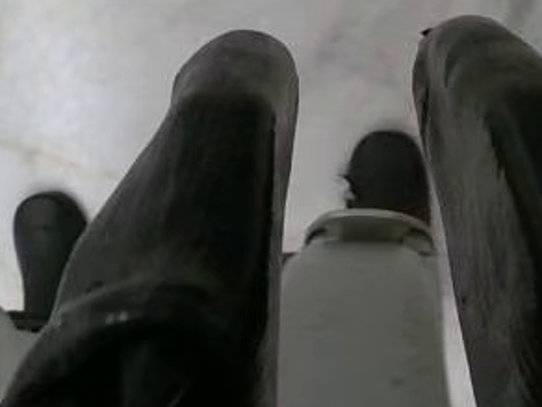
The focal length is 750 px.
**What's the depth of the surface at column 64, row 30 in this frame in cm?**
67.1 centimeters.

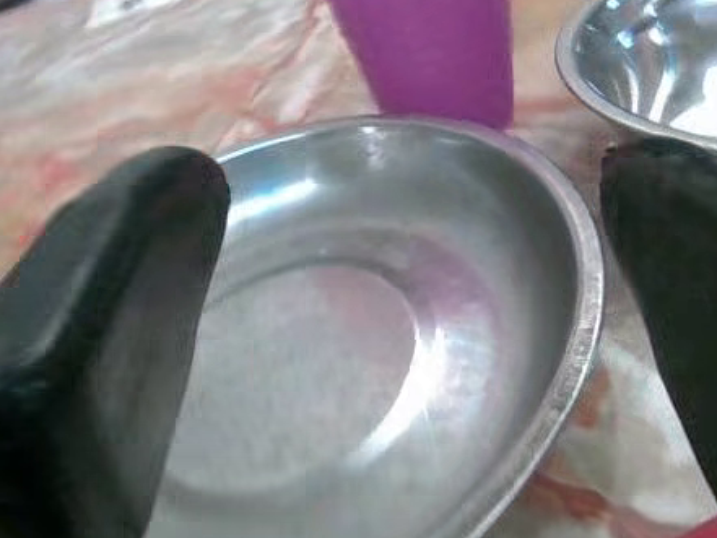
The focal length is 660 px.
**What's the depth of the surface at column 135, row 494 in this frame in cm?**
7.4 centimeters.

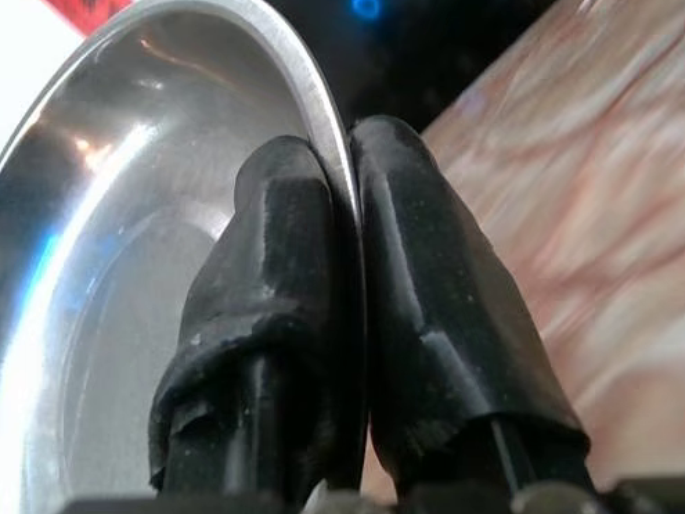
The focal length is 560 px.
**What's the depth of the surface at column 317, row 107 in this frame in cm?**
8.5 centimeters.

